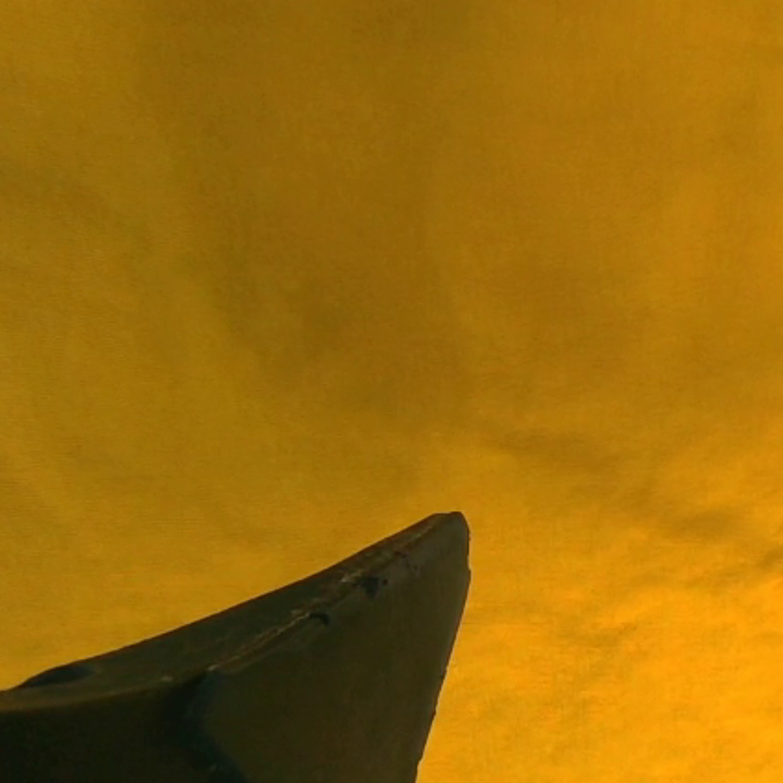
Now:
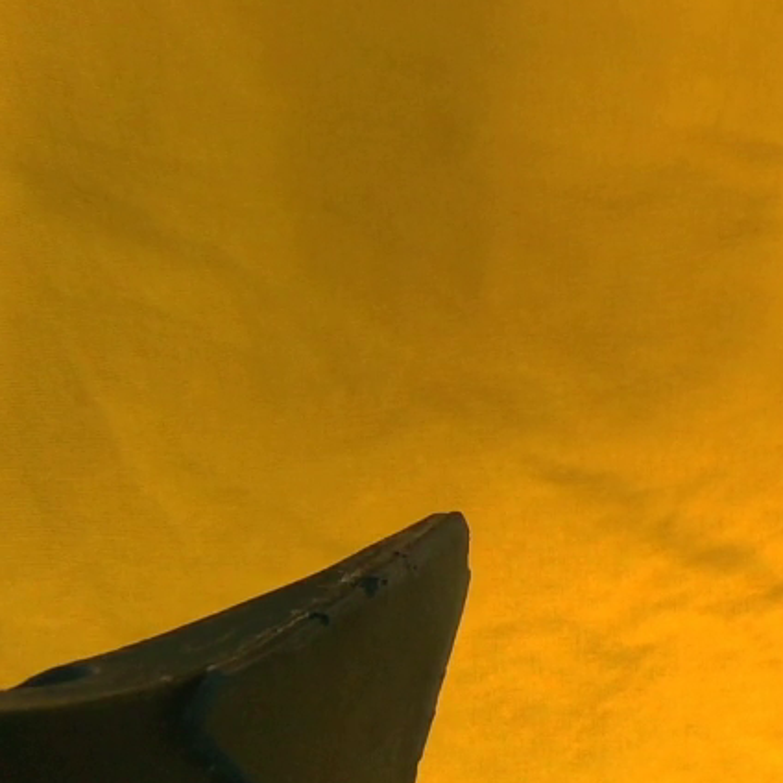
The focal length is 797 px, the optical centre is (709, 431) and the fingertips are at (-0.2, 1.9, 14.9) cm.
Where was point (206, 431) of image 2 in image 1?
[91, 410]
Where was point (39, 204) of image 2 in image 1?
out of view
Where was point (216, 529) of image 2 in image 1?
[116, 523]
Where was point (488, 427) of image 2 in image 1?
[430, 390]
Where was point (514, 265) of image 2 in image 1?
[450, 197]
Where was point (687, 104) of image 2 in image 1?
out of view
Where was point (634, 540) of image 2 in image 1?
[608, 511]
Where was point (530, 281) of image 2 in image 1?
[470, 216]
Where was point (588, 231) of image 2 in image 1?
[534, 154]
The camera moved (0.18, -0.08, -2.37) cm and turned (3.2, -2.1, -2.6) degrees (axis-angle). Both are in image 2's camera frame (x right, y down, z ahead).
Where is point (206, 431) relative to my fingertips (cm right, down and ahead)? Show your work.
Same point in image 1: (91, 410)
Lens distortion: small
Without the rotation = (91, 410) rotated by (-3.2, 2.1, 2.6) degrees = (138, 428)
Disparity in x = 138 - 206 = -68 px
Pixels from centre = 138 - 709 = -571 px
Depth = (focal length × move right - pixels from centre × move ahead) / disparity = (797 × 0.18 - (-571) × (-2.37)) / (-68) = (143.46 - 1353.27) / (-68) = -1209.81 / (-68) = 17.8 cm
Right of the camera ≈ -11.4 cm
Down from the camera ≈ 0.0 cm
Offset = (right, down, depth) - fingertips = (-11.4, 0.0, 17.8) - (-0.2, 1.9, 14.9) = (-11.2, -1.9, 2.9) cm
Between the fingers? no
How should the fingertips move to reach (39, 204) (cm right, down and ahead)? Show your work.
Same point in image 1: out of view, so can't triangulate
Depth ≈ 15.6 cm
Right of the camera ≈ -13.3 cm
Down from the camera ≈ -4.5 cm
Offset = (right, down, depth) - fingertips = (-13.3, -4.5, 15.6) - (-0.2, 1.9, 14.9) = (-13.1, -6.4, 0.7) cm
Between the fingers? no
